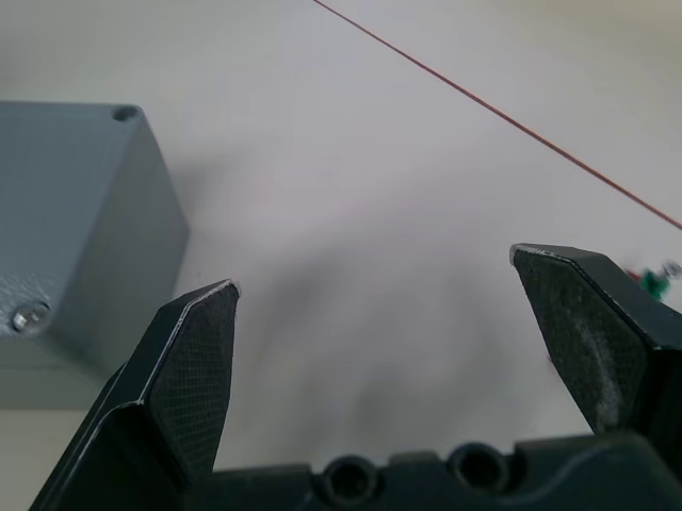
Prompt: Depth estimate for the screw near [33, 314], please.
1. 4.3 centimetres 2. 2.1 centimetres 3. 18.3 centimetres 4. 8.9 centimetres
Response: 4

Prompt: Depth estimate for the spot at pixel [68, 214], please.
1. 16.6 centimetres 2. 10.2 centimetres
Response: 2

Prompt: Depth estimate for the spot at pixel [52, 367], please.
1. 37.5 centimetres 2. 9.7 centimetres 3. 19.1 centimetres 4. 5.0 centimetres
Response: 2

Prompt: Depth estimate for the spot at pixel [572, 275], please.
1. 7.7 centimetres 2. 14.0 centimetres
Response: 1

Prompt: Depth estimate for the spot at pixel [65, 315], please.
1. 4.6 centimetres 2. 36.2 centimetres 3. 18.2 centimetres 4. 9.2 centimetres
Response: 4

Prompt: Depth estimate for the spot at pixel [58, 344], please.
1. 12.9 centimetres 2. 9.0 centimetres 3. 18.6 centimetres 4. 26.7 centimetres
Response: 2

